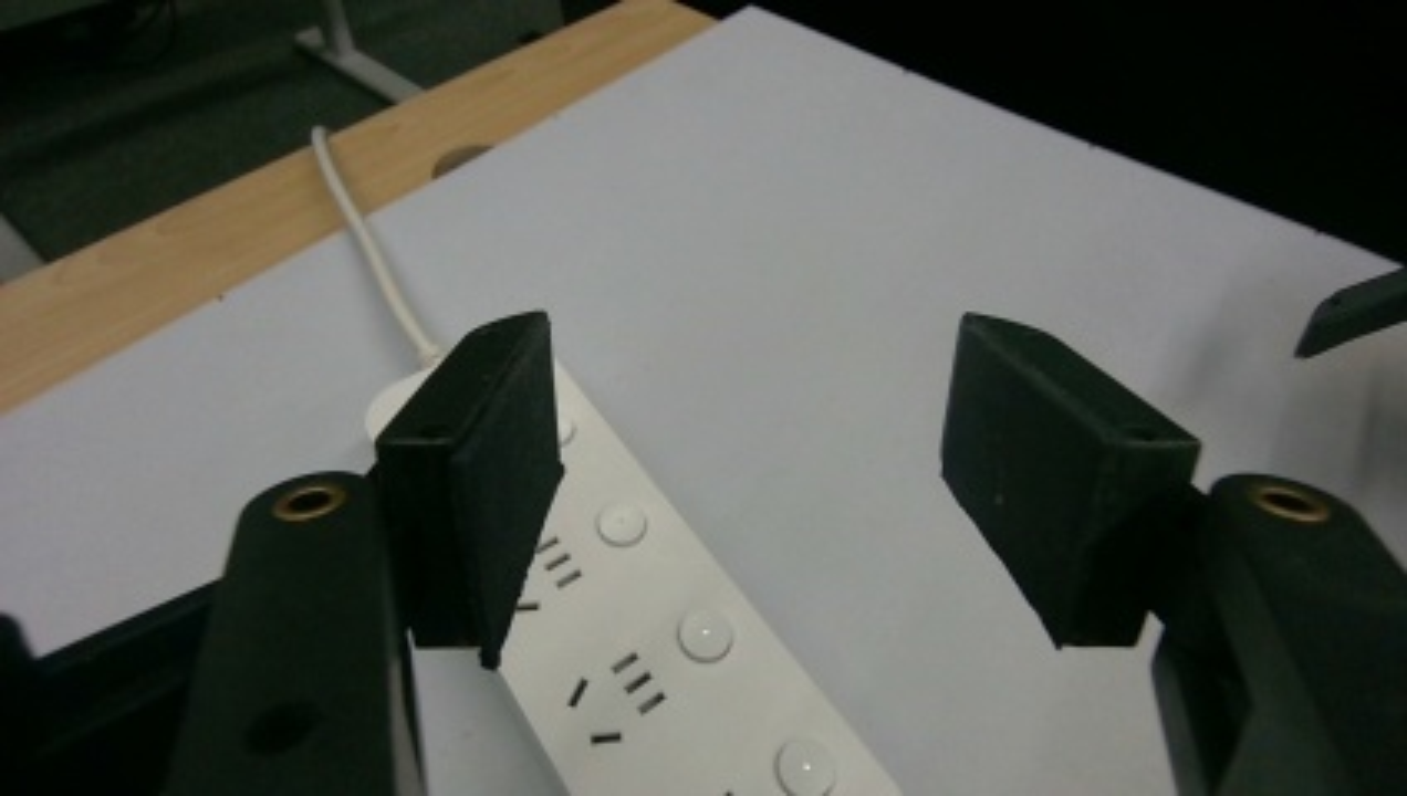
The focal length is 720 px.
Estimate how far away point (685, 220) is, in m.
0.359
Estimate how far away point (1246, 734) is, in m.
0.056
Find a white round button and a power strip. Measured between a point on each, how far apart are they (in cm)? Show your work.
White round button: at (804, 757), depth ≈ 18.2 cm
Power strip: at (671, 704), depth ≈ 18.8 cm
Gap across the image ≈ 3.6 cm
Depth gap = 18.8 − 18.2 = 0.6 cm
Total distance = √(gap across the image² + depth gap²) = √(3.6² + 0.6²) = 3.6 cm
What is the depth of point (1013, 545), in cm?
8.9
